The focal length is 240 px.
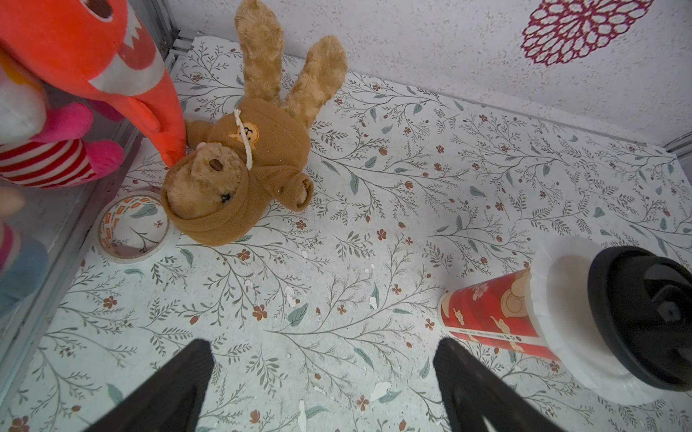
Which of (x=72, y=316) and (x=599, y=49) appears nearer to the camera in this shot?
(x=72, y=316)

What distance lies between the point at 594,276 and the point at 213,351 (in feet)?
1.20

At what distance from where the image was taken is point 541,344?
200 millimetres

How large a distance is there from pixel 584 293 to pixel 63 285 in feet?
1.74

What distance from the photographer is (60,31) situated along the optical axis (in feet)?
0.58

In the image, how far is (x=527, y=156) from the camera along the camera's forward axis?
0.47 m

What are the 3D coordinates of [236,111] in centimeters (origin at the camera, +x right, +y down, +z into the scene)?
(-11.5, -11.9, 30.2)

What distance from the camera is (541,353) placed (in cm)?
20.9

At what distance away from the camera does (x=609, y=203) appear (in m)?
0.46

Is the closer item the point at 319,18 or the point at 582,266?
the point at 582,266

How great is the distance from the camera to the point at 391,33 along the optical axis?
0.45 meters

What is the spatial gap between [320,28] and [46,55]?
400 millimetres

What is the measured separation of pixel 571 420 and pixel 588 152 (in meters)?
0.47

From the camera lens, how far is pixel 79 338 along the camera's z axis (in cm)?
27.3

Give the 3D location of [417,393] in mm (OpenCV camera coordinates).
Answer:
(110, 210, 301)

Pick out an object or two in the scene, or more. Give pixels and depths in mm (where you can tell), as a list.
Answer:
- black plastic lid (637,317)
- round white leak-proof paper (554,261): 202 mm
- tape roll (132,227): 322 mm
- milk tea cup (491,314): 244 mm
- brown bunny plush (240,179): 269 mm

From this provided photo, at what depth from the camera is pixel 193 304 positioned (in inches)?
11.86
